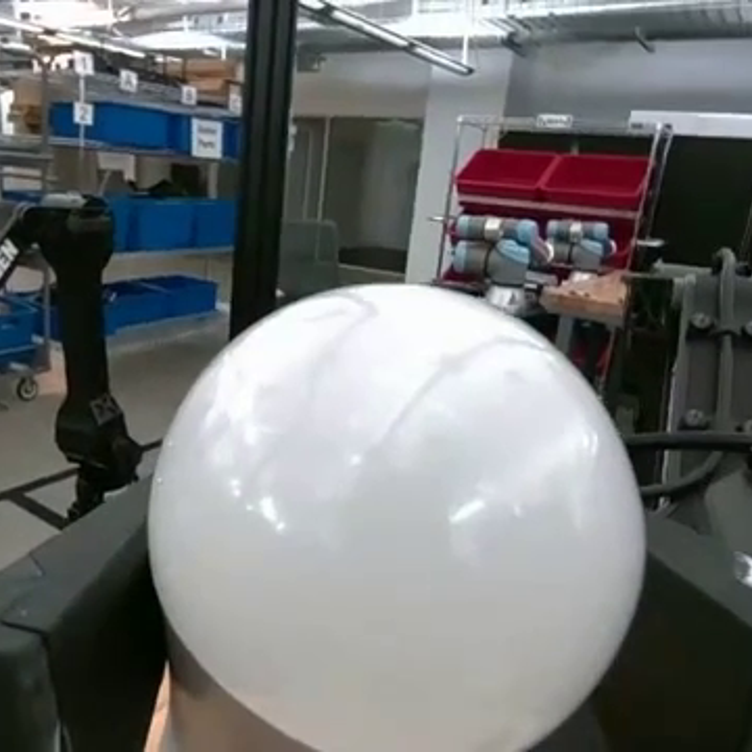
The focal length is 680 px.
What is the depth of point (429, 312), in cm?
8.4
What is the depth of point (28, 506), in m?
2.465
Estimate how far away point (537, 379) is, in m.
0.078
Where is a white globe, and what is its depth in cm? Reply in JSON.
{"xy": [395, 523], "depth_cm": 6.8}
